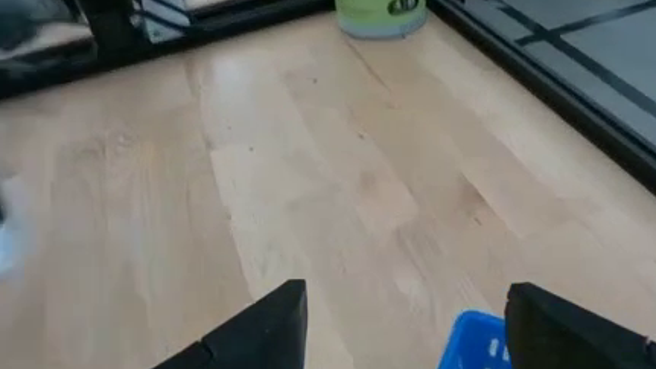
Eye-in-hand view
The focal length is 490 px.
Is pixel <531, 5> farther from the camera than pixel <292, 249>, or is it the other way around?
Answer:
pixel <531, 5>
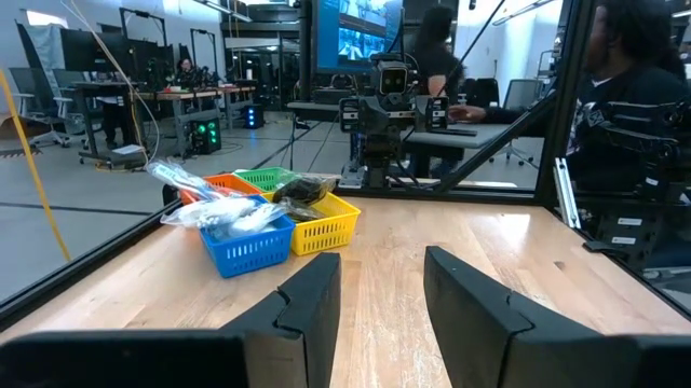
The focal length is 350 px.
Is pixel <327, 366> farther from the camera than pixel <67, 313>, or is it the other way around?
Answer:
pixel <67, 313>
